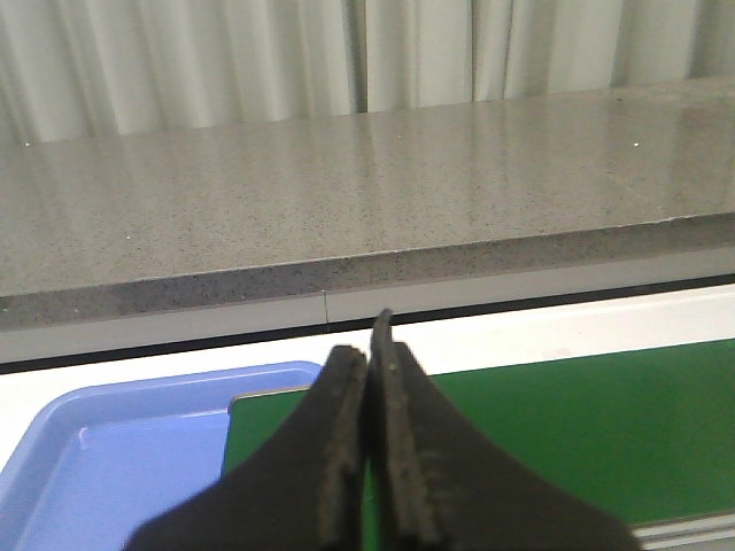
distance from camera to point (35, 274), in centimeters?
I'd estimate 60.8 cm.
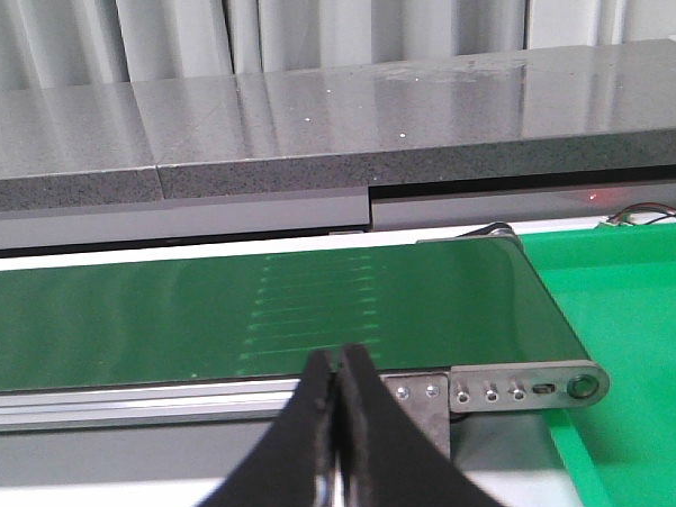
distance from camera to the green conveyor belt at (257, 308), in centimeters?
I'd estimate 36.5 cm.
